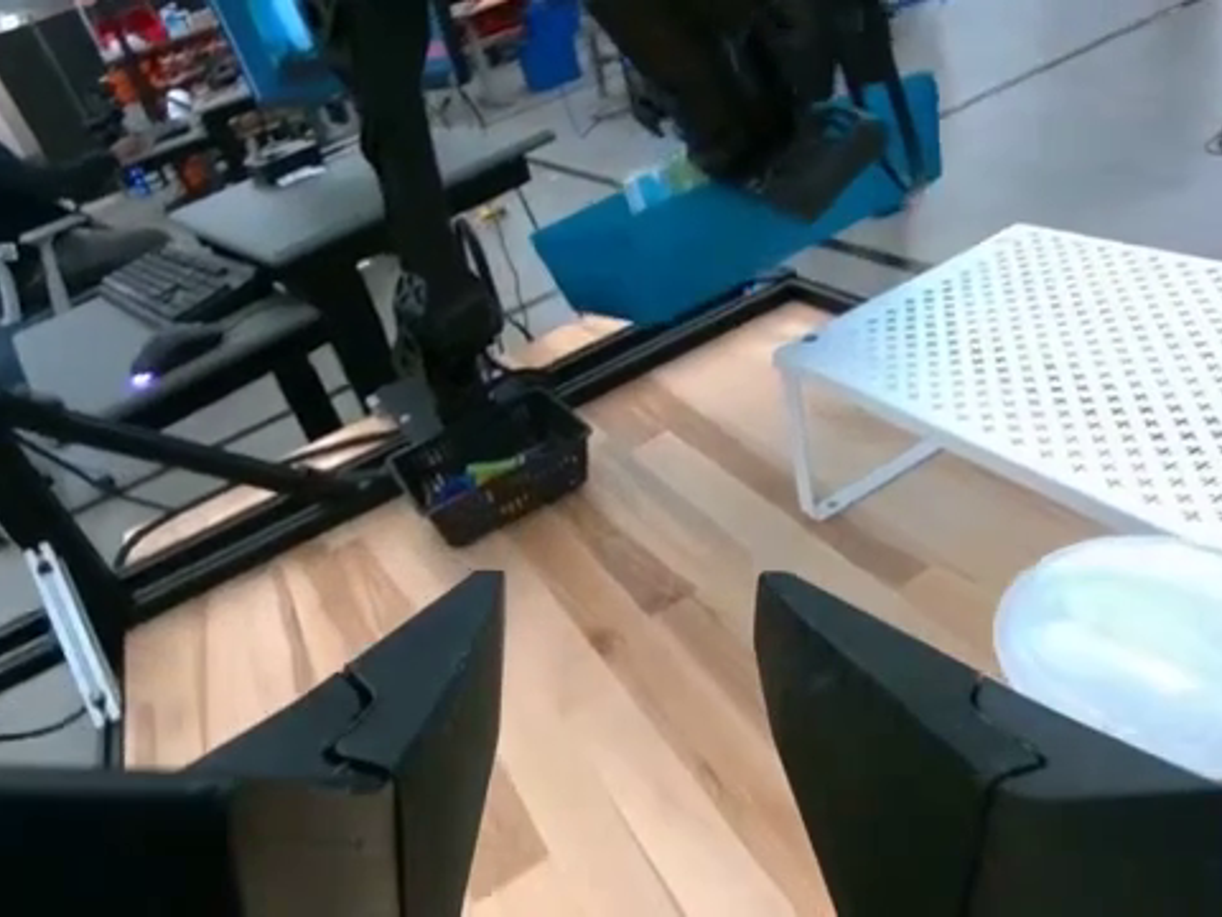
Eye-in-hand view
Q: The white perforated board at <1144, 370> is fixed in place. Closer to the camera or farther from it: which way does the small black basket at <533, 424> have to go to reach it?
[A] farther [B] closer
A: [B]
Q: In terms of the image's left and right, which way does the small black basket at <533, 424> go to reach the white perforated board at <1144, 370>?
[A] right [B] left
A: [A]
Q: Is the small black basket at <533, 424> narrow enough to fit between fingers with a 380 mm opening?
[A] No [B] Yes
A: [B]
